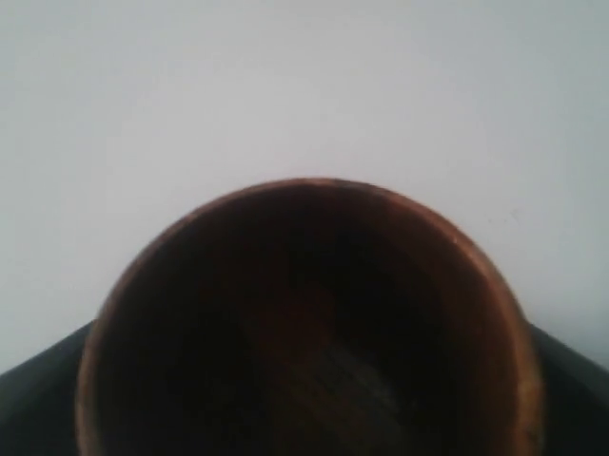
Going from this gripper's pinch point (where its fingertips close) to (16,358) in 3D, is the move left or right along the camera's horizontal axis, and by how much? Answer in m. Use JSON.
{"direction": "left", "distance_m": 0.094}

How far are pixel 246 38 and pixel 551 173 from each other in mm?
199

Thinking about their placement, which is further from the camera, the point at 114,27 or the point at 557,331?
the point at 114,27

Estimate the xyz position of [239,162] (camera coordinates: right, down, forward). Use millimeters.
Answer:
(-30, -21, 217)

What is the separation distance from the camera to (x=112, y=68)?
28.3 centimetres

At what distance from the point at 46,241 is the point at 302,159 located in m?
0.111

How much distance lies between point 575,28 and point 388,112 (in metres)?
0.150

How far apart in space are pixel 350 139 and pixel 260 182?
51 mm

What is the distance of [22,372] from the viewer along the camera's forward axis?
0.271 feet

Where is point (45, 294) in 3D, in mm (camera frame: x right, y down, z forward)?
(-92, 31, 168)

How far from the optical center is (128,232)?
18.8 centimetres

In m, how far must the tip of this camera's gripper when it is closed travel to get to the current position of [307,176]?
0.100

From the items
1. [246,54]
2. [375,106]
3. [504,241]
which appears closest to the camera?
[504,241]

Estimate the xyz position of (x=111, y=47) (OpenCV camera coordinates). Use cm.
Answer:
(-12.2, -10.2, 30.2)

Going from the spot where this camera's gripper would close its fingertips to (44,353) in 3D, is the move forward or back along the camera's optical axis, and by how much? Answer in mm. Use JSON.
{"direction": "back", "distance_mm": 30}

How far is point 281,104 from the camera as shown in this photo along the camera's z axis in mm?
250

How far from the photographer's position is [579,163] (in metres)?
0.208

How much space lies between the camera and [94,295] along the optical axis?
0.167 meters

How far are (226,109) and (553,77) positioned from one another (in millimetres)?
177

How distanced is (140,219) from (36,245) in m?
0.039

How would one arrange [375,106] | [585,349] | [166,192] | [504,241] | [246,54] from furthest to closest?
[246,54] > [375,106] > [166,192] > [504,241] > [585,349]

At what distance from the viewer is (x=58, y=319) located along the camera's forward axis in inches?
6.32

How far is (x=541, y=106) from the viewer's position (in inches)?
9.40

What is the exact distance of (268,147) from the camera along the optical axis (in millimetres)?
224

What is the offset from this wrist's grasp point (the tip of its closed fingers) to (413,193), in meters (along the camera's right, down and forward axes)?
(0.045, -0.038, 0.079)

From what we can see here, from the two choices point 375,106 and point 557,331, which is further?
point 375,106

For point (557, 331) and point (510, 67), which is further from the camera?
point (510, 67)
